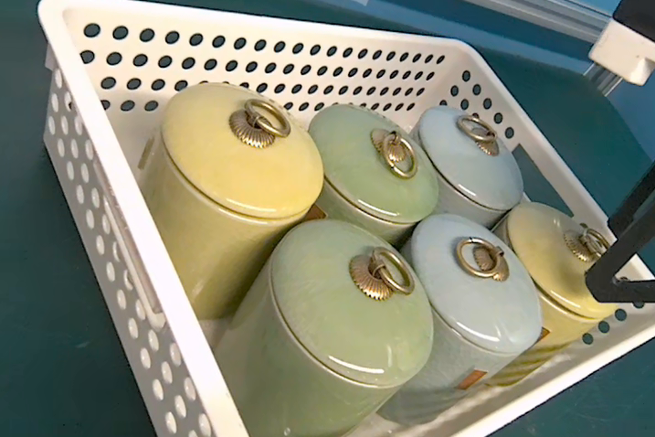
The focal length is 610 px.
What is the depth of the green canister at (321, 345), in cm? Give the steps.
True span ≈ 7.0 cm
Opposite edges: (258, 274), (377, 408)
Span in the image = √((377 − 258)² + (408 − 274)²) = 179 px
Distance = focal length × true span ÷ span in the image = 610 × 7.0 ÷ 179 = 23.9 cm
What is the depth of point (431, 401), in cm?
30.9
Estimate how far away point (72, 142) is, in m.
0.291
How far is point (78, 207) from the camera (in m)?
0.297
